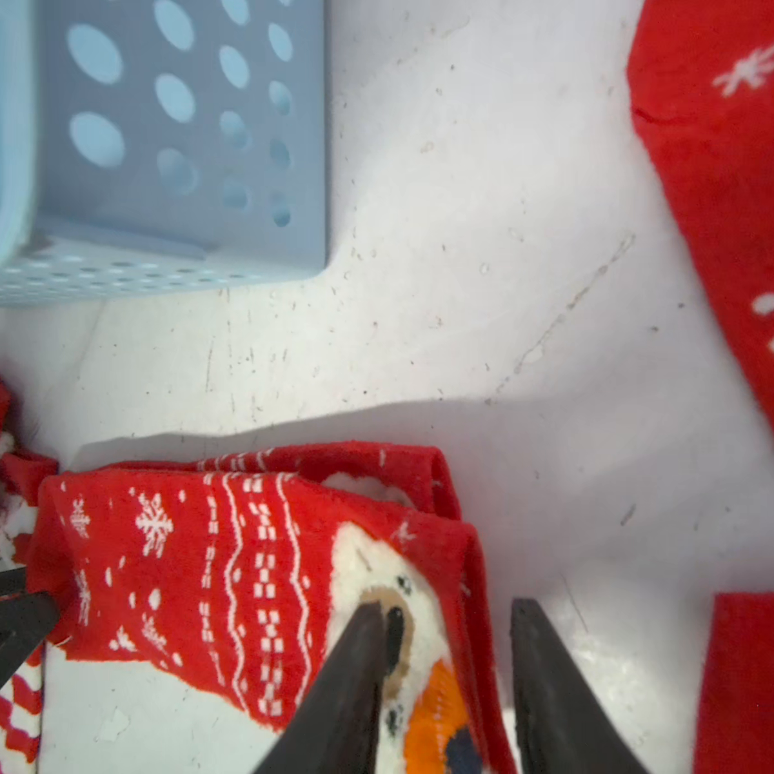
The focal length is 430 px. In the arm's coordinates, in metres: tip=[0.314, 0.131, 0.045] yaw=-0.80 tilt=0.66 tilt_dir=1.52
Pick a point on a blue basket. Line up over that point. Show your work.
Blue basket: pixel (96, 149)
Where the gripper would land: (445, 627)
Offset right in the picture ≈ -0.052 m
Offset up in the picture ≈ 0.091 m
Picture right, in the arm's axes = (cos(yaw), sin(yaw)) = (cos(-0.80), sin(-0.80)) = (0.697, -0.717)
Picture up, in the arm's axes = (-sin(yaw), cos(yaw)) = (0.717, 0.697)
Move = offset right * picture right + offset up * picture up = -0.052 * (0.697, -0.717) + 0.091 * (0.717, 0.697) = (0.029, 0.101) m
Goal = tip + move = (0.314, 0.131) + (0.029, 0.101) = (0.343, 0.232) m
Distance to move = sqrt(0.029^2 + 0.101^2) = 0.105 m
Lined up before the move (within 0.02 m)? 0.105 >= 0.02, so no
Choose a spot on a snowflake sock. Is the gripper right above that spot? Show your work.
Snowflake sock: pixel (208, 568)
Where the gripper would land: (445, 627)
Offset right in the picture ≈ -0.100 m
Offset up in the picture ≈ -0.011 m (as if seen from straight overhead; perspective puts the point's pixel above the landing spot)
Picture right, in the arm's axes = (cos(yaw), sin(yaw)) = (cos(-0.80), sin(-0.80)) = (0.697, -0.717)
Picture up, in the arm's axes = (-sin(yaw), cos(yaw)) = (0.717, 0.697)
Move = offset right * picture right + offset up * picture up = -0.100 * (0.697, -0.717) + (-0.011) * (0.717, 0.697) = (-0.078, 0.064) m
Goal = tip + move = (0.314, 0.131) + (-0.078, 0.064) = (0.236, 0.195) m
Distance to move = sqrt((-0.078)^2 + 0.064^2) = 0.101 m
Lined up (within 0.02 m)? 0.101 >= 0.02, so no
